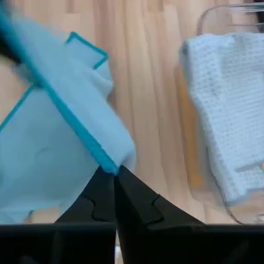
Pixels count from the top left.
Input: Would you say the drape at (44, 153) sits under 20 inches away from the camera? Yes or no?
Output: Yes
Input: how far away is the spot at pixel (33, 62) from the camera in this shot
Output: 4.6 inches
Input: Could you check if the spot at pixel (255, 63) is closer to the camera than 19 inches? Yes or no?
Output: Yes
